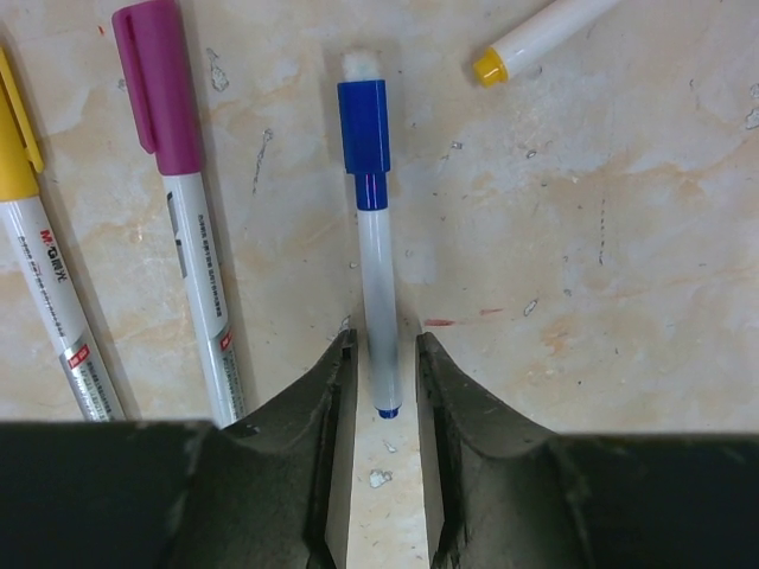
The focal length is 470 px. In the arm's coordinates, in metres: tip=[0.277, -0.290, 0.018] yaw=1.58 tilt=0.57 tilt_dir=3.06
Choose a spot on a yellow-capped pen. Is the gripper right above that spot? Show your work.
Yellow-capped pen: at (27, 225)
Where the gripper would land: (388, 344)
Error right in the image ≈ -0.098 m
Error up in the image ≈ 0.042 m
Image right, in the arm's axes = (cos(yaw), sin(yaw)) = (cos(1.58), sin(1.58)) = (-0.009, 1.000)
Image up, in the arm's axes = (-sin(yaw), cos(yaw)) = (-1.000, -0.009)
Move = error right · image right + error up · image up = -0.098 · (-0.009, 1.000) + 0.042 · (-1.000, -0.009) = (-0.041, -0.098) m
New position = tip + move = (0.277, -0.290) + (-0.041, -0.098) = (0.236, -0.388) m
Distance to move = √((-0.041)² + (-0.098)²) = 0.106 m
Lined up (within 0.02 m)? 0.106 ≥ 0.02, so no
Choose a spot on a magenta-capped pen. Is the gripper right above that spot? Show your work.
Magenta-capped pen: at (148, 26)
Where the gripper would land: (388, 344)
Error right in the image ≈ -0.056 m
Error up in the image ≈ 0.090 m
Image right, in the arm's axes = (cos(yaw), sin(yaw)) = (cos(1.58), sin(1.58)) = (-0.009, 1.000)
Image up, in the arm's axes = (-sin(yaw), cos(yaw)) = (-1.000, -0.009)
Move = error right · image right + error up · image up = -0.056 · (-0.009, 1.000) + 0.090 · (-1.000, -0.009) = (-0.089, -0.057) m
New position = tip + move = (0.277, -0.290) + (-0.089, -0.057) = (0.188, -0.347) m
Distance to move = √((-0.089)² + (-0.057)²) = 0.106 m
Lined up (within 0.02 m)? 0.106 ≥ 0.02, so no
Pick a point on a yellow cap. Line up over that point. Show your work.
Yellow cap: at (19, 148)
Where the gripper would land: (388, 344)
Error right in the image ≈ -0.096 m
Error up in the image ≈ 0.062 m
Image right, in the arm's axes = (cos(yaw), sin(yaw)) = (cos(1.58), sin(1.58)) = (-0.009, 1.000)
Image up, in the arm's axes = (-sin(yaw), cos(yaw)) = (-1.000, -0.009)
Move = error right · image right + error up · image up = -0.096 · (-0.009, 1.000) + 0.062 · (-1.000, -0.009) = (-0.061, -0.097) m
New position = tip + move = (0.277, -0.290) + (-0.061, -0.097) = (0.216, -0.387) m
Distance to move = √((-0.061)² + (-0.097)²) = 0.115 m
Lined up before the move (within 0.02 m)? 0.115 ≥ 0.02, so no
